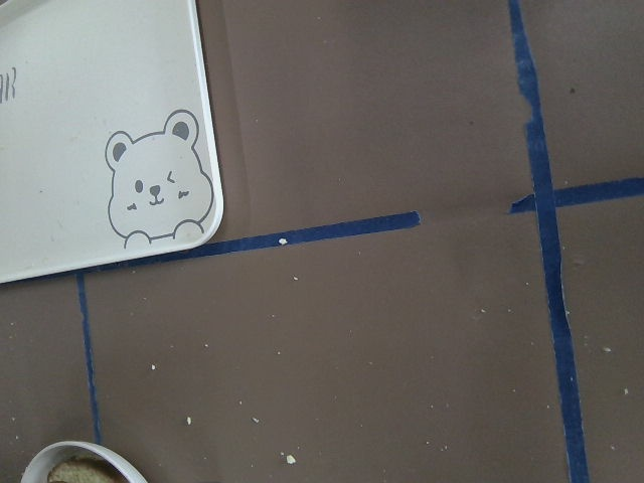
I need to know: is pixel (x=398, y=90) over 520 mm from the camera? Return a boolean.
False

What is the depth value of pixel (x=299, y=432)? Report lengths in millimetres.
337 mm

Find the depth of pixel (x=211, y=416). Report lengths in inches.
14.6 in

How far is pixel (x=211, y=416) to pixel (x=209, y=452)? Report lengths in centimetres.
3.0 cm

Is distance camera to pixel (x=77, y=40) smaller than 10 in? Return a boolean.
False

